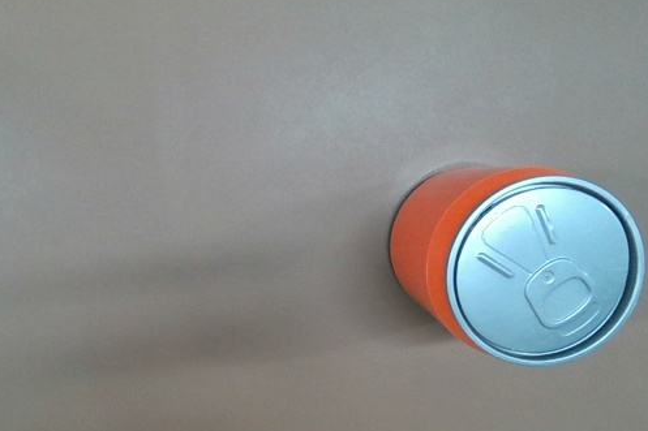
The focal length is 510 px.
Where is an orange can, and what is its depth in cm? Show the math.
Position in the image: (522, 257)
Edges: (517, 167), (517, 361)
Size in pixels = 361 - 167 = 194 px
Physical size: about 16.9 cm
Depth = focal length * physical size / size in pixels = 510 * 16.9 / 194 = 44.4 cm
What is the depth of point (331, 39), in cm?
57.9
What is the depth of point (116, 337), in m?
0.663
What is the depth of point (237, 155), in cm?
61.0
